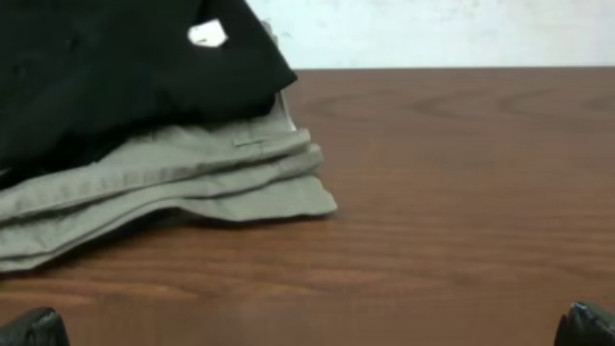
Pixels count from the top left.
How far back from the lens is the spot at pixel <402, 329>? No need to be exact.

12 in

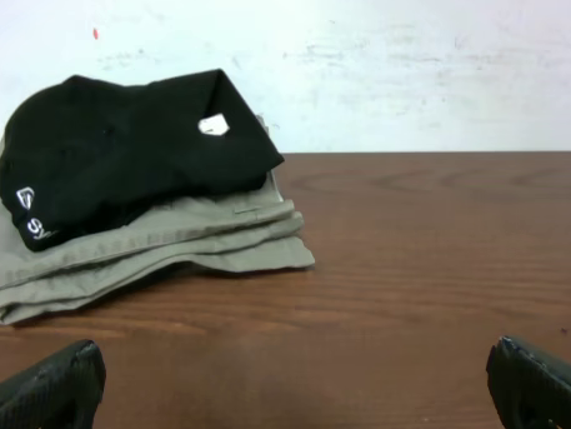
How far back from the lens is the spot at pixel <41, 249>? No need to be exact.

12 in

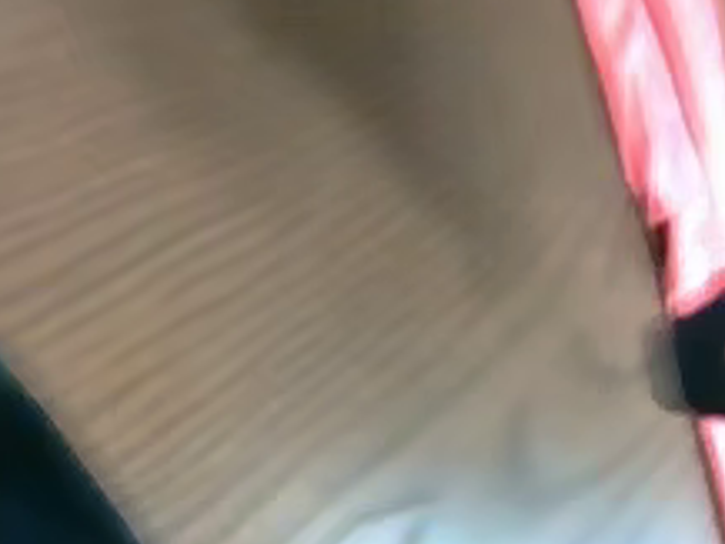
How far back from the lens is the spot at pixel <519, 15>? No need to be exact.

16 in

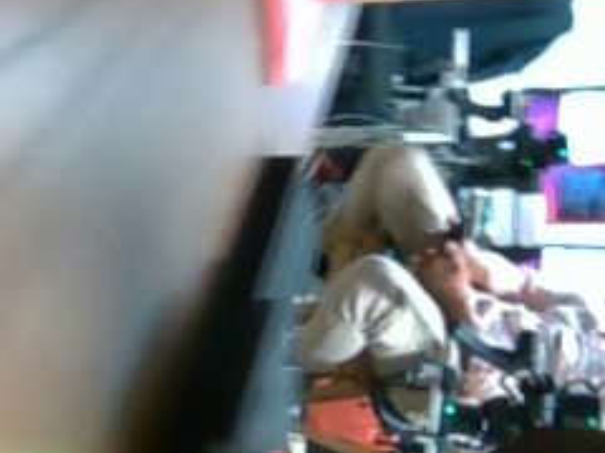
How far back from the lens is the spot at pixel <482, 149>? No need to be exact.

93 in

